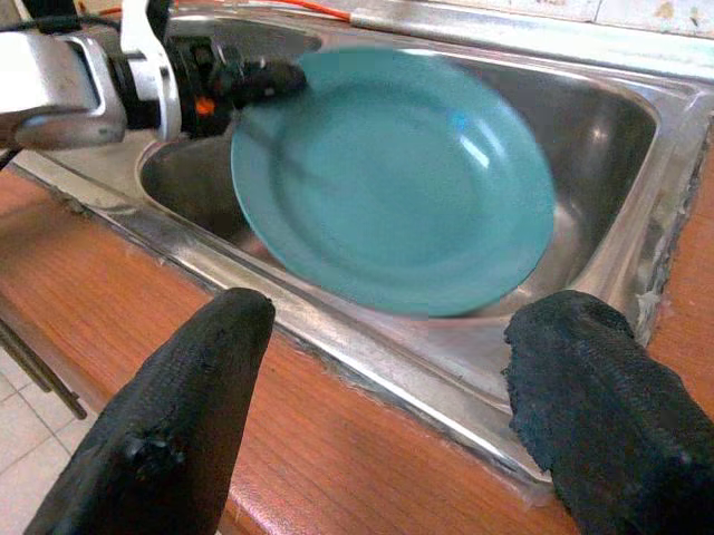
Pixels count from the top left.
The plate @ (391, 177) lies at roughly 28.5 cm from the camera.
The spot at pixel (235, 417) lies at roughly 7.9 cm from the camera.
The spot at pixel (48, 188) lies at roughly 29.8 cm from the camera.
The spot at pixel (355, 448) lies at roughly 15.7 cm from the camera.
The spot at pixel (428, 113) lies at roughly 30.5 cm from the camera.
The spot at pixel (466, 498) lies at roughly 14.1 cm from the camera.
